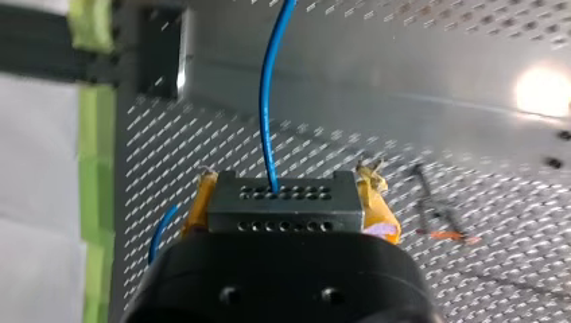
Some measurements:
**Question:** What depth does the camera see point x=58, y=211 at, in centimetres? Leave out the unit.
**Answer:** 59.2

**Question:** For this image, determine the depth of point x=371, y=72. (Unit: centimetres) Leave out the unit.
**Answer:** 44.8

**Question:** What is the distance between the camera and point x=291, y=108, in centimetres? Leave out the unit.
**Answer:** 47.7

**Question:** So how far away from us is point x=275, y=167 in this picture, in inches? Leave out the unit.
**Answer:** 20.2

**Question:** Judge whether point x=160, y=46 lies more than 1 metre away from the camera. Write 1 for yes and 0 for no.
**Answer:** 0

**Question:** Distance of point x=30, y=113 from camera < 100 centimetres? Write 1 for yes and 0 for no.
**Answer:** 1

